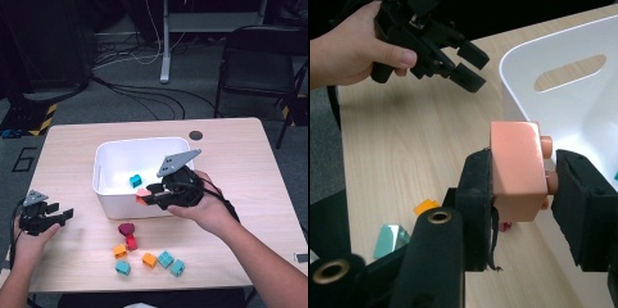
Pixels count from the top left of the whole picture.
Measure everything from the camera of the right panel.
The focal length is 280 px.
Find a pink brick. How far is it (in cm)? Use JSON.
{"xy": [518, 169], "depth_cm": 9.9}
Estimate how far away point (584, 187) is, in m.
0.078
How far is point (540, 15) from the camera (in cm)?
70.9
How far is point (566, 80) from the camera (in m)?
0.422
